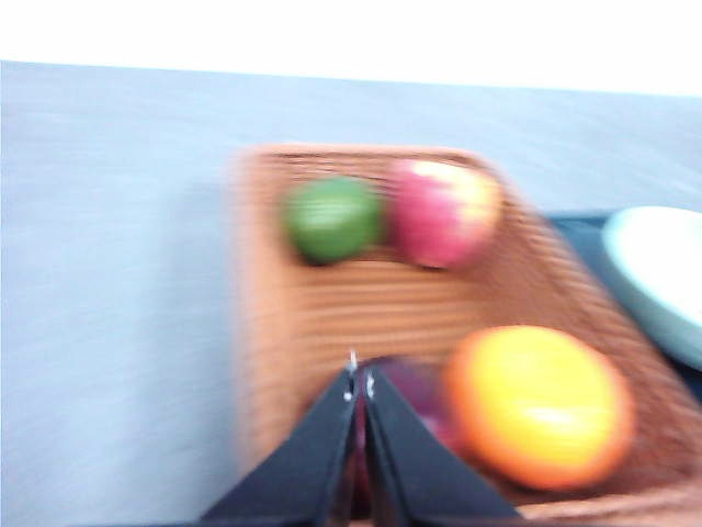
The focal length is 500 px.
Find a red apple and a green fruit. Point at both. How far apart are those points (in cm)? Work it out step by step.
Red apple: at (439, 210), depth ≈ 32.5 cm
Green fruit: at (330, 217), depth ≈ 32.3 cm
Difference across the image ≈ 7.1 cm
Depth difference = 32.5 − 32.3 = 0.2 cm
Distance = √(difference across the image² + depth difference²) = √(7.1² + 0.2²) = 7.1 cm
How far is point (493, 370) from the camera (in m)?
0.231
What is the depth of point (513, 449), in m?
0.214
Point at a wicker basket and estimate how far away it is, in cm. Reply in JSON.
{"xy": [275, 331], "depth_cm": 23.6}
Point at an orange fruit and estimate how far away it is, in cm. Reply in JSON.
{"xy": [538, 407], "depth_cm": 21.3}
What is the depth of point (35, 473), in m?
0.235
